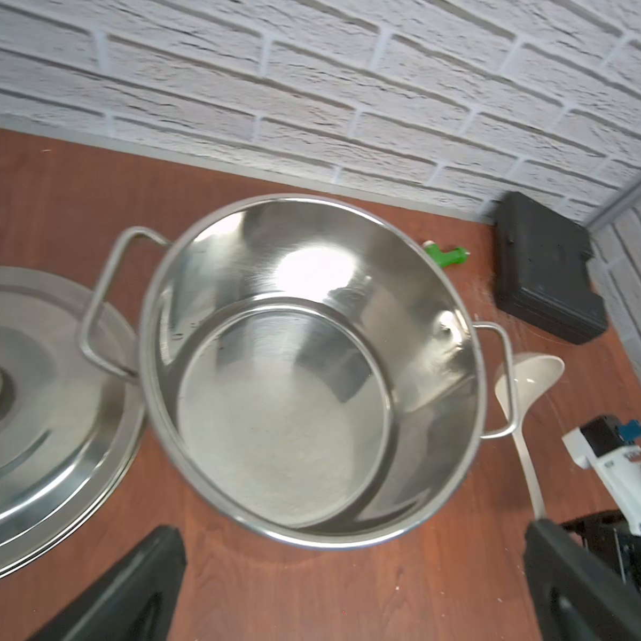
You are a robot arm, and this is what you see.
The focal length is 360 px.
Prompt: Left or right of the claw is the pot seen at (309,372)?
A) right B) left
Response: B)

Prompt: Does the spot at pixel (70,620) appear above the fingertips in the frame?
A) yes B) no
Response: B)

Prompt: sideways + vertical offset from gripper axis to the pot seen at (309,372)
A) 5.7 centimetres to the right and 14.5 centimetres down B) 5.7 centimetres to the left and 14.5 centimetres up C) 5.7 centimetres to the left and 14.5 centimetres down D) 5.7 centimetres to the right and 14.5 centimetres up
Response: C)

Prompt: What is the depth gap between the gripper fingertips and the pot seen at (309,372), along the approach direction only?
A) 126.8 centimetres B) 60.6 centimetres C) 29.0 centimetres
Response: C)

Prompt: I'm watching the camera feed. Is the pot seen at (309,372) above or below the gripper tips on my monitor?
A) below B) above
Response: B)

